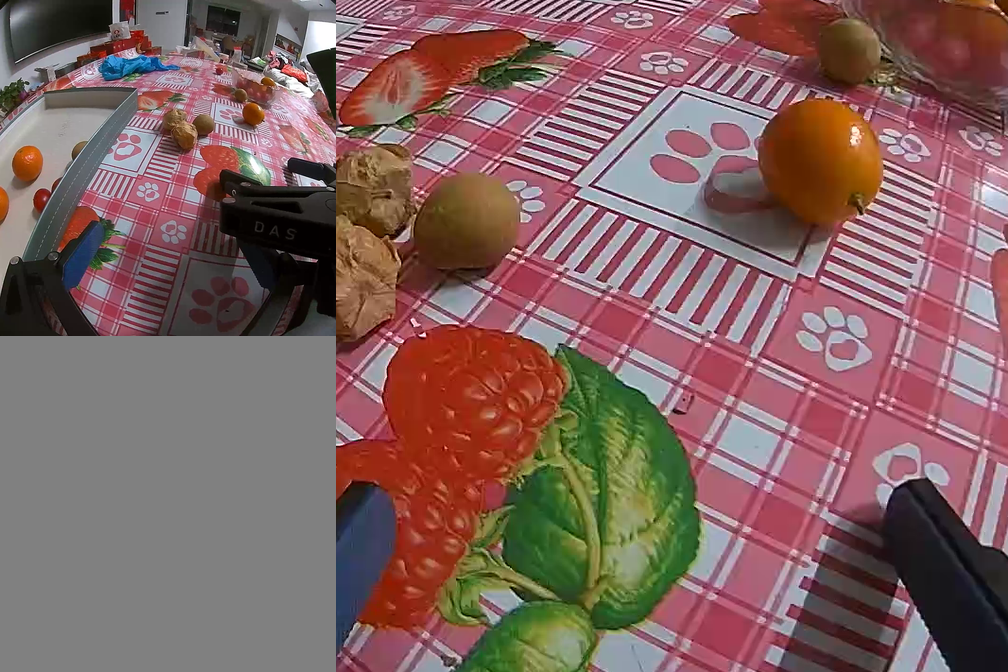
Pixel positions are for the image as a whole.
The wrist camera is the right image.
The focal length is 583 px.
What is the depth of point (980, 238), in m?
0.157
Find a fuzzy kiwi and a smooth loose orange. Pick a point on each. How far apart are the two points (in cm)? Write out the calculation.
Fuzzy kiwi: pixel (467, 220), depth ≈ 13.6 cm
Smooth loose orange: pixel (821, 161), depth ≈ 13.9 cm
Difference across the image ≈ 9.0 cm
Depth difference = 13.9 - 13.6 = 0.3 cm
Straight-line distance = sqrt(difference across the image^2 + depth difference^2) = sqrt(9.0^2 + 0.3^2) = 9.0 cm
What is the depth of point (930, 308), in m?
0.142
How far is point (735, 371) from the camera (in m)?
0.131
